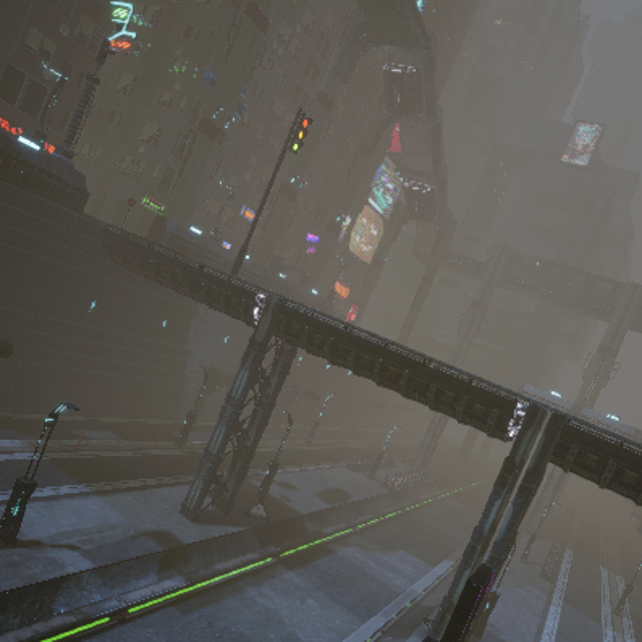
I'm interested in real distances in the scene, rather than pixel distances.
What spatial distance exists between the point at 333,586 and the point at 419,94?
151 feet

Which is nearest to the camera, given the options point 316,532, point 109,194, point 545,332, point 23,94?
point 316,532

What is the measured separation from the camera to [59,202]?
30160 millimetres

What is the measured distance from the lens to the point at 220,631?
19.8 meters

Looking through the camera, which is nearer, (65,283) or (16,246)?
(16,246)

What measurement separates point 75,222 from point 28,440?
39.5ft

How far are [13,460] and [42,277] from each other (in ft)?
33.3

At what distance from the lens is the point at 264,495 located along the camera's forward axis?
2933 cm

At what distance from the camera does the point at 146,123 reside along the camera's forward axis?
157 ft

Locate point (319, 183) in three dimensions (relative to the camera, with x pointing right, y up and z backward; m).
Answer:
(0.16, 16.06, -64.15)

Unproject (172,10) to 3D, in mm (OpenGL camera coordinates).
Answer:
(-11926, 25313, -47179)

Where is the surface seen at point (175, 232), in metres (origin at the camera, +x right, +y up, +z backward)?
(-9.62, 5.78, -37.06)

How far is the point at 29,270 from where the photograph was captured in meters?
29.8

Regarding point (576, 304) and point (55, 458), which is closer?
point (55, 458)

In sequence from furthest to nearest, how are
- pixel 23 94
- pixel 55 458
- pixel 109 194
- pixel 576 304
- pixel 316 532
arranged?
pixel 576 304
pixel 109 194
pixel 23 94
pixel 316 532
pixel 55 458

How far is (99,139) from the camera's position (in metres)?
50.4

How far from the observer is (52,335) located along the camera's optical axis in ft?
104

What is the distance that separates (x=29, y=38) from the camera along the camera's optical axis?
1411 inches

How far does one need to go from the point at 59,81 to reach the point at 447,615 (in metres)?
34.5

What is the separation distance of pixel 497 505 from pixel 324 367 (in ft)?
131

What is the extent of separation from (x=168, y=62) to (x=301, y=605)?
44317mm

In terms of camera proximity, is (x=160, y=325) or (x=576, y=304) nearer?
(x=160, y=325)

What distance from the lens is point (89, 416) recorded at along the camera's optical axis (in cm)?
3545
